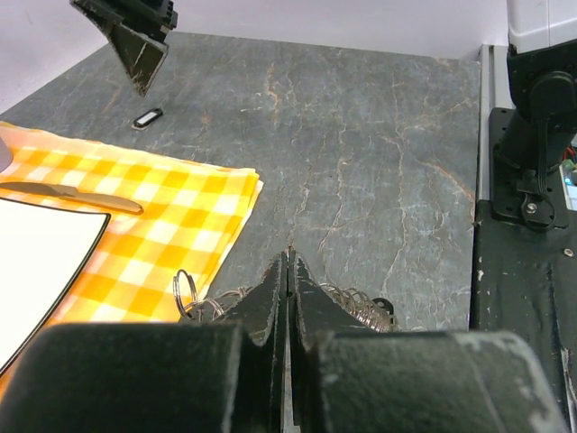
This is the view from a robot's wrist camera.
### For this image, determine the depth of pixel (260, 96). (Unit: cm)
Its depth is about 54.0 cm.

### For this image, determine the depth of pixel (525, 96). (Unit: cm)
Its depth is about 32.7 cm.

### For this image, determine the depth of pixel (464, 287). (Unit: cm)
Its depth is about 31.6 cm.

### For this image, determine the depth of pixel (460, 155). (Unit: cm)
Its depth is about 43.0 cm.

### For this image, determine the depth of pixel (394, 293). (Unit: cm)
Its depth is about 31.7 cm.

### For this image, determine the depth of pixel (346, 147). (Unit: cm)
Its depth is about 45.2 cm.

